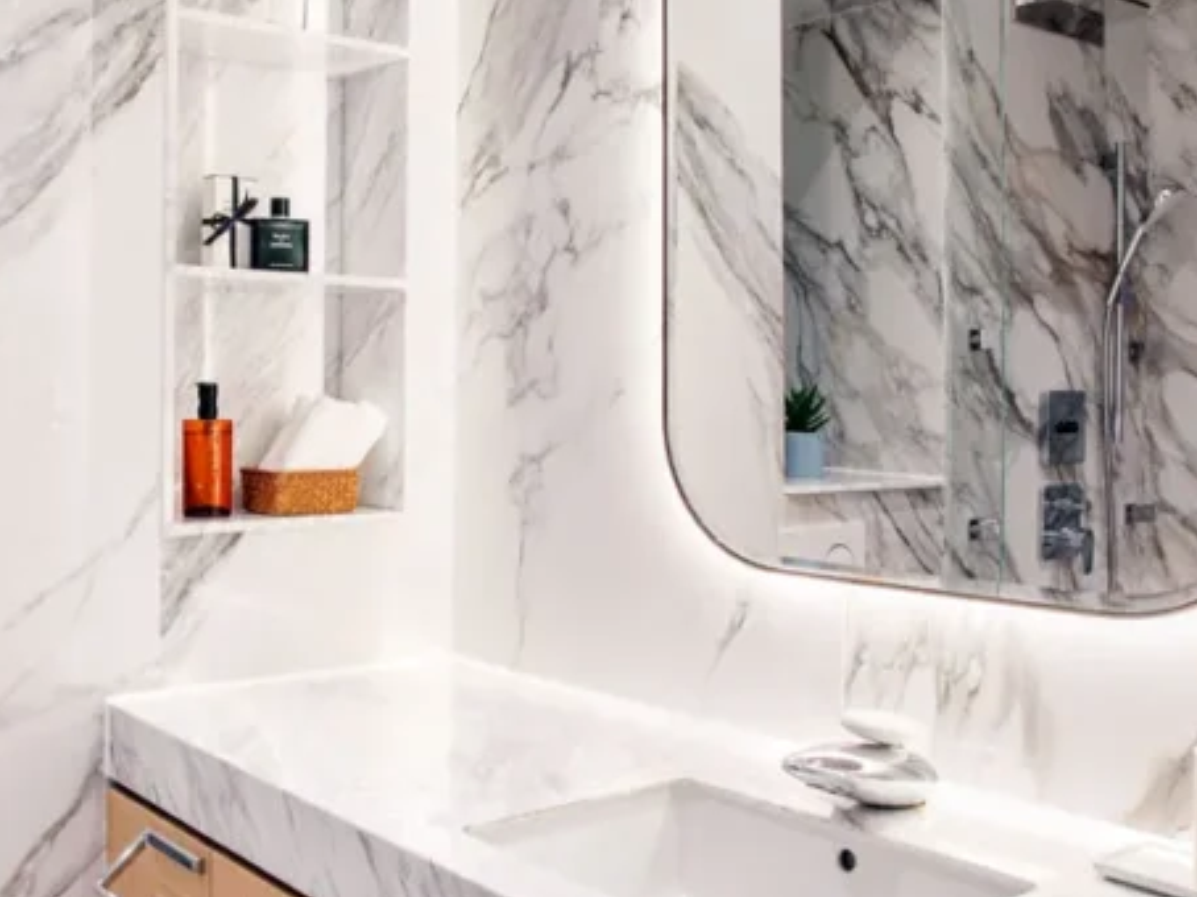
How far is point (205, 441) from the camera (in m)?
2.02
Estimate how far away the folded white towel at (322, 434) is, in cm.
210.0
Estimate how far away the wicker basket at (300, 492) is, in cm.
209.4
